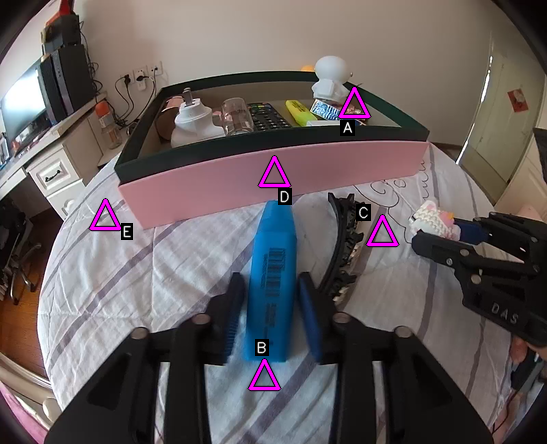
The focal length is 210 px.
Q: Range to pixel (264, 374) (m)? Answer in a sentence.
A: Pixel (264, 374) lies at roughly 0.086 m from the camera.
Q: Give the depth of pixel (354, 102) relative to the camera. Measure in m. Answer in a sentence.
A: From where the picture was taken, pixel (354, 102) is about 0.253 m away.
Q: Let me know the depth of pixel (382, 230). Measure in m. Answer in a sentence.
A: In this image, the depth of pixel (382, 230) is roughly 0.145 m.
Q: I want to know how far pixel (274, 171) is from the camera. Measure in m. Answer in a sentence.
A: Pixel (274, 171) is at a depth of 0.144 m.
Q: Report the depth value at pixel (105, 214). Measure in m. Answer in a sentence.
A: In camera coordinates, pixel (105, 214) has a depth of 0.151 m.
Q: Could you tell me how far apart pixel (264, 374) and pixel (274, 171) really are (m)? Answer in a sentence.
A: Measured in 3D, the distance from pixel (264, 374) to pixel (274, 171) is 0.126 m.
